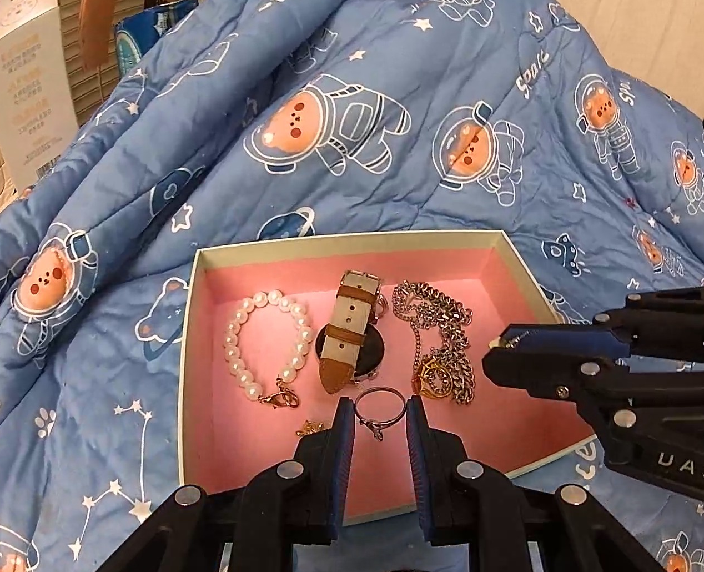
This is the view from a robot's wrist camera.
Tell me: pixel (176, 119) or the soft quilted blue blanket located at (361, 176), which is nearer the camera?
pixel (176, 119)
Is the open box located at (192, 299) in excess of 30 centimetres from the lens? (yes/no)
no
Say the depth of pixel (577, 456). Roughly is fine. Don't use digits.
fifteen centimetres
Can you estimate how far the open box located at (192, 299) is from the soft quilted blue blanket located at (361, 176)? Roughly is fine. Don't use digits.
fifteen centimetres
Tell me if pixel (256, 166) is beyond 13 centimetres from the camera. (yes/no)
yes
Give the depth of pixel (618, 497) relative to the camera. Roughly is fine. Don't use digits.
thirteen centimetres
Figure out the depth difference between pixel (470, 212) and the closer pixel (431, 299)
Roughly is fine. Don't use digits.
four centimetres
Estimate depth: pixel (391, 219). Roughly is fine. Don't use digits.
twenty-six centimetres
